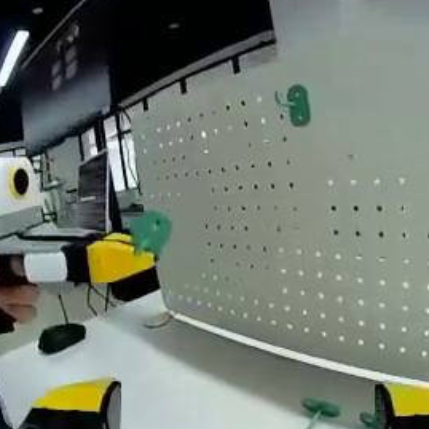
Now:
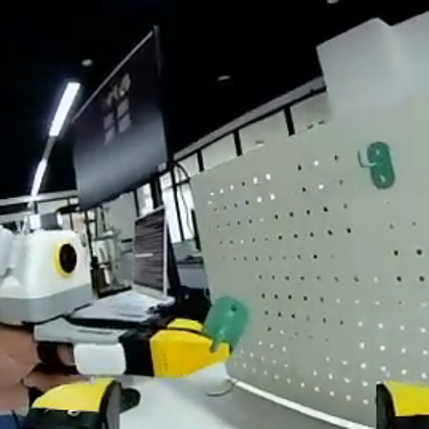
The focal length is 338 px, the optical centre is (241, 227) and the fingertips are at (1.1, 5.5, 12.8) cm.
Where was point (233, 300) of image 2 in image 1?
[158, 214]
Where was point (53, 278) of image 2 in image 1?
[8, 199]
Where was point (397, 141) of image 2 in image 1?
[317, 84]
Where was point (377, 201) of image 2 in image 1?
[295, 138]
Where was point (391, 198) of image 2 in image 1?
[308, 136]
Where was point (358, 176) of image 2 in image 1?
[277, 115]
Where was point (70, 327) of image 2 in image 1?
[22, 242]
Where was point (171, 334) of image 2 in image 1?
[105, 243]
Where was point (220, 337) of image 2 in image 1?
[145, 246]
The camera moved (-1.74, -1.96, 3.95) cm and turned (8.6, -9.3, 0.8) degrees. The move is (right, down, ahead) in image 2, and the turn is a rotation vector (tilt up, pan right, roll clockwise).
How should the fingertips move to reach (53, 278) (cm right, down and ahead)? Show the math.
In image 1: (8, 199)
Lens distortion: too large to triangulate
Depth ≈ 21.2 cm
Right of the camera ≈ -13.4 cm
Down from the camera ≈ 3.6 cm
From the fingertips = (right, down, depth) - fingertips = (-13.4, 3.6, 21.2) - (1.1, 5.5, 12.8) = (-14.5, -1.9, 8.4) cm
Would closing now pinch that exact spot? no
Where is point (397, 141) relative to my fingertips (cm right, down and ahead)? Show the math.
In image 1: (317, 84)
Lens distortion: too large to triangulate
Depth ≈ 28.2 cm
Right of the camera ≈ 14.5 cm
Down from the camera ≈ -8.0 cm
From the fingertips = (right, down, depth) - fingertips = (14.5, -8.0, 28.2) - (1.1, 5.5, 12.8) = (13.4, -13.5, 15.4) cm
Would closing now pinch that exact spot? no
